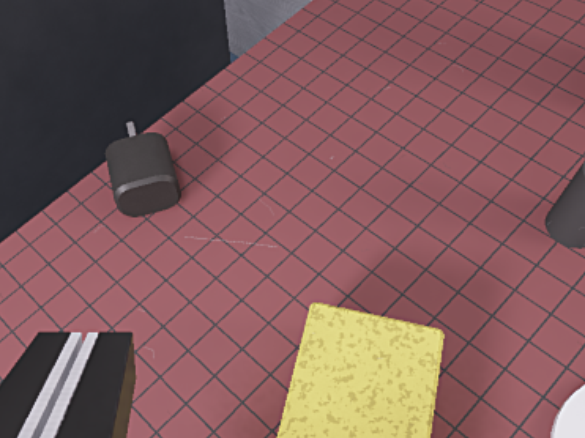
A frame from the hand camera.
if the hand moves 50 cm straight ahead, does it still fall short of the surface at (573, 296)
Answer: no
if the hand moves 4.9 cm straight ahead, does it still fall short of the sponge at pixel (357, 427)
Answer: yes
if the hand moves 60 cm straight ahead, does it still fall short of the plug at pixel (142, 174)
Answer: no
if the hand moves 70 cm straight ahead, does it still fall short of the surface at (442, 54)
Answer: no
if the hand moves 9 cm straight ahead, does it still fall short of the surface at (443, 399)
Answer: yes
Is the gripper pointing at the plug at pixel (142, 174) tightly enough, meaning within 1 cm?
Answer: no
